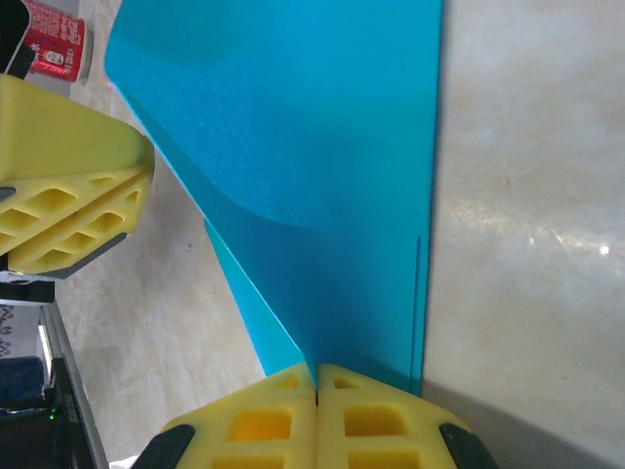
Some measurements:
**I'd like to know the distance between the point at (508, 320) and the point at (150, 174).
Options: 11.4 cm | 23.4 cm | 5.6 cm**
11.4 cm

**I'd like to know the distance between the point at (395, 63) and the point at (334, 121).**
1.9 cm

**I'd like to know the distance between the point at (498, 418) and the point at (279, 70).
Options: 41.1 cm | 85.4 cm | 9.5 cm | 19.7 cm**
9.5 cm

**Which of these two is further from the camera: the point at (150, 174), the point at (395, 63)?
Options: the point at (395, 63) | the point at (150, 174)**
the point at (150, 174)

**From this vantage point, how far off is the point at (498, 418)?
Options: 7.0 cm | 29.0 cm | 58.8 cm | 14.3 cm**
7.0 cm

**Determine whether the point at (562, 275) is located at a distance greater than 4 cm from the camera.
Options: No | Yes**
Yes

